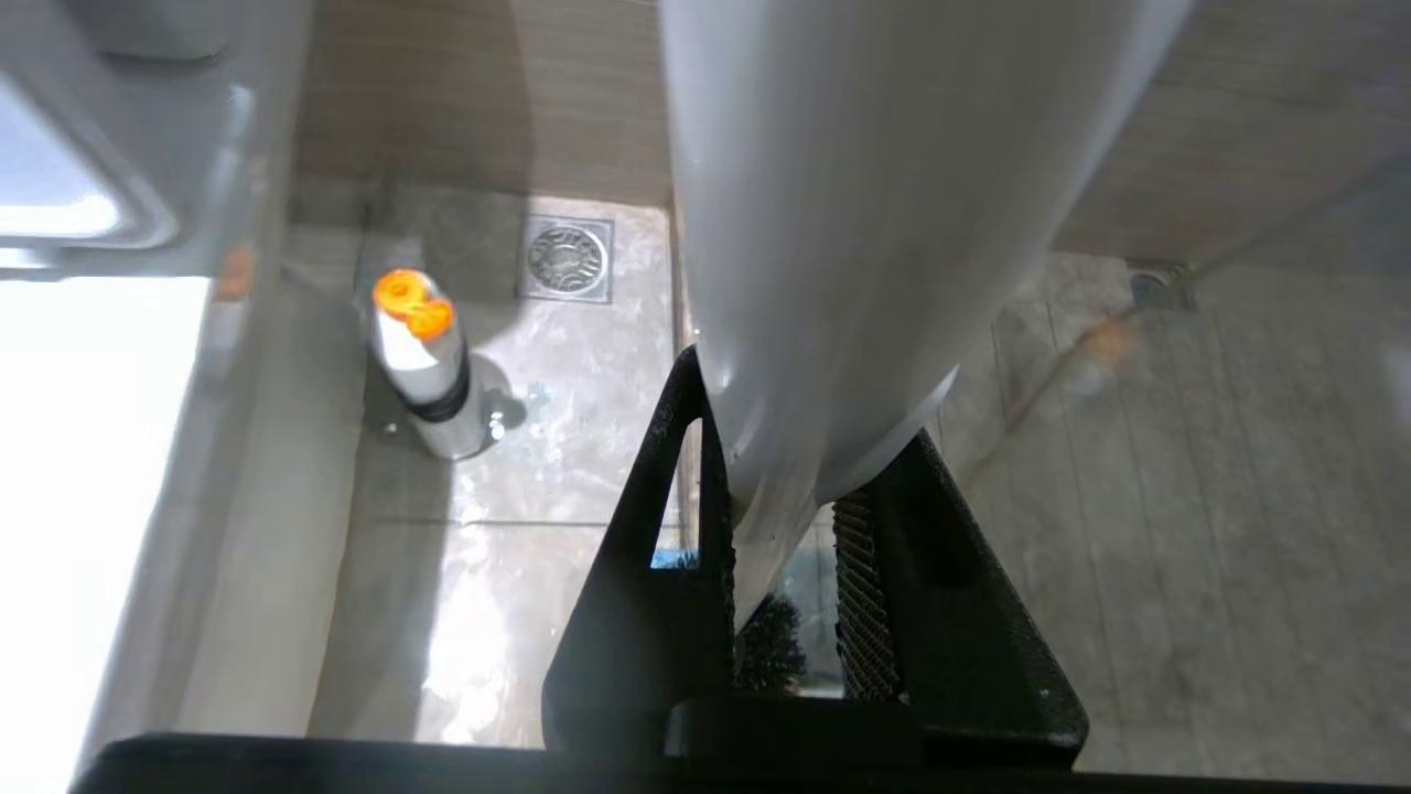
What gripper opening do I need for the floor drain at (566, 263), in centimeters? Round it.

About 9 centimeters.

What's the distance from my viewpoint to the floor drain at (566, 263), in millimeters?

775 millimeters, roughly.

